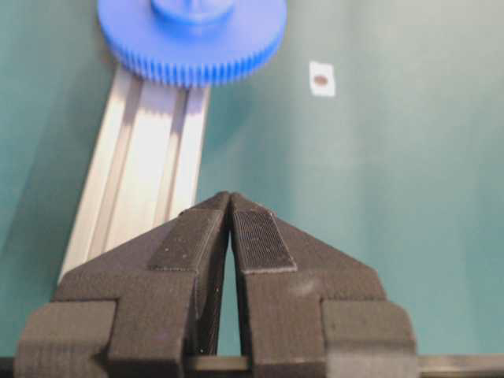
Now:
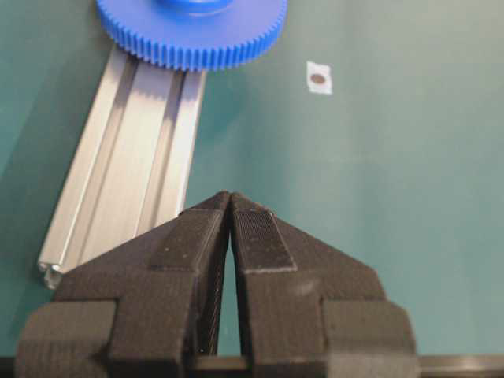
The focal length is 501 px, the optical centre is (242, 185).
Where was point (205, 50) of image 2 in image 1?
[206, 67]
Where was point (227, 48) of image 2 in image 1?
[229, 63]
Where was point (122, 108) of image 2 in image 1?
[130, 125]
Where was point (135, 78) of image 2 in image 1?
[141, 96]
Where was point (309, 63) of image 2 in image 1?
[311, 63]
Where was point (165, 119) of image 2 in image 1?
[172, 133]
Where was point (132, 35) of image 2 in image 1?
[136, 55]
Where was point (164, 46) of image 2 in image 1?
[166, 65]
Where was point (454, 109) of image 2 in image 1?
[456, 104]
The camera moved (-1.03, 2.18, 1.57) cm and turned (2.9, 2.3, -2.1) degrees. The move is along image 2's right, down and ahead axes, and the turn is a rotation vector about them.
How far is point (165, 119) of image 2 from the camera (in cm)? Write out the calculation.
Match in image 1: (172, 133)
Lens distortion: small
With the camera's turn undone = (172, 133) rotated by (-2.9, -2.3, 2.1) degrees = (153, 155)
Disparity in y = 155 - 119 = 36 px
Pixels from centre = 155 - 185 = -30 px
Depth = (focal length * move down - pixels from centre * move ahead) / disparity = (501 * 2.18 - (-30) * 1.57) / 36 = (1092.18 - (-47.1)) / 36 = 1139.28 / 36 = 31.6 cm
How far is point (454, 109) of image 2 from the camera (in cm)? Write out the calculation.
Match in image 1: (456, 104)
Lens distortion: small
With the camera's turn undone = (456, 104) rotated by (-2.9, -2.3, 2.1) degrees = (434, 138)
Disparity in y = 138 - 109 = 29 px
Pixels from centre = 138 - 185 = -47 px
Depth = (focal length * move down - pixels from centre * move ahead) / disparity = (501 * 2.18 - (-47) * 1.57) / 29 = (1092.18 - (-73.79)) / 29 = 1165.97 / 29 = 40.2 cm
